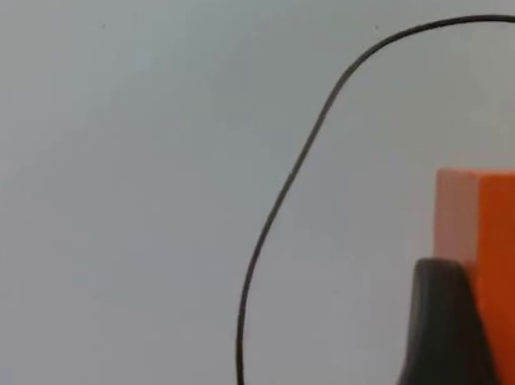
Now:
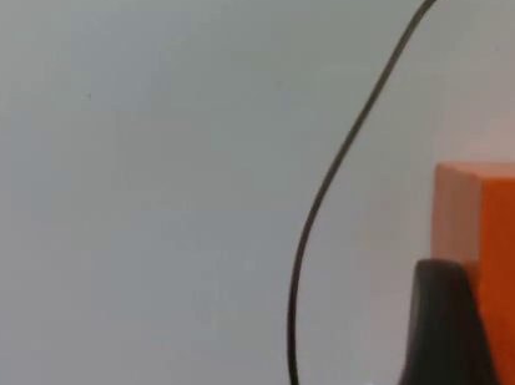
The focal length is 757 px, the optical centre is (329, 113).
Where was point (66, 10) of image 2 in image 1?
[46, 95]
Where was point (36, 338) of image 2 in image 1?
[25, 374]
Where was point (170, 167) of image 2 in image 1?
[135, 223]
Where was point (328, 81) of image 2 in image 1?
[266, 144]
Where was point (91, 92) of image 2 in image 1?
[68, 162]
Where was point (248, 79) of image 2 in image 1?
[199, 145]
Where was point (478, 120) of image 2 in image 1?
[394, 172]
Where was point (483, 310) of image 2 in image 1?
on the gripper
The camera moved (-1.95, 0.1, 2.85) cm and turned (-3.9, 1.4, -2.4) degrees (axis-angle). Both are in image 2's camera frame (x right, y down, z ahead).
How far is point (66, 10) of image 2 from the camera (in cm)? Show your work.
In image 1: (46, 95)
Lens distortion: small
Without the rotation = (46, 95) rotated by (3.9, -1.4, 2.4) degrees = (25, 30)
Shift in x = 25 - 66 = -41 px
Pixels from centre = 25 - 329 = -304 px
Depth = (focal length · move right - pixels from centre · move ahead) / shift = (757 · (-1.95) - (-304) · 2.85) / (-41) = (-1476.15 - (-866.4)) / (-41) = -609.75 / (-41) = 14.9 cm
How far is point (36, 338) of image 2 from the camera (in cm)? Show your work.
In image 1: (25, 374)
Lens distortion: small
Without the rotation = (25, 374) rotated by (3.9, -1.4, 2.4) degrees = (0, 307)
Shift in x = 0 - 36 = -36 px
Pixels from centre = 0 - 329 = -329 px
Depth = (focal length · move right - pixels from centre · move ahead) / shift = (757 · (-1.95) - (-329) · 2.85) / (-36) = (-1476.15 - (-937.65)) / (-36) = -538.5 / (-36) = 15.0 cm
